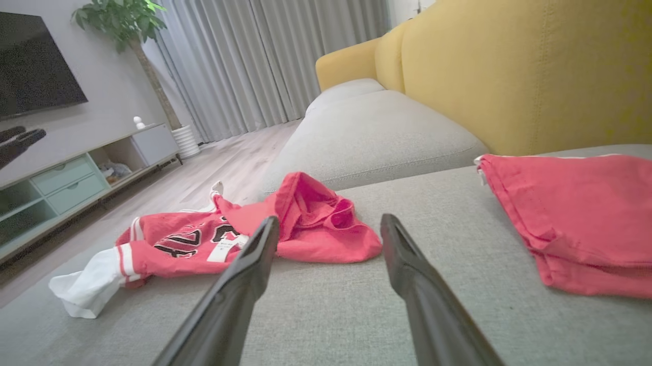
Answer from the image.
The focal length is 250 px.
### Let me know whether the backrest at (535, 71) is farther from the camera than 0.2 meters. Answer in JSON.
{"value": true}

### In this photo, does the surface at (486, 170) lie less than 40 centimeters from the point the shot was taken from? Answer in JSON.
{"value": true}

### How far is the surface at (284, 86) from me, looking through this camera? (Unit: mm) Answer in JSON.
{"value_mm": 3427}

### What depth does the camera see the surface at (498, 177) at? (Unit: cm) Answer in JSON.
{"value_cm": 23.0}

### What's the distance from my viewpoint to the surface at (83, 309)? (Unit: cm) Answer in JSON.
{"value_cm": 26.2}

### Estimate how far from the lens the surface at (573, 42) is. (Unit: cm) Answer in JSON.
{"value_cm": 37.1}

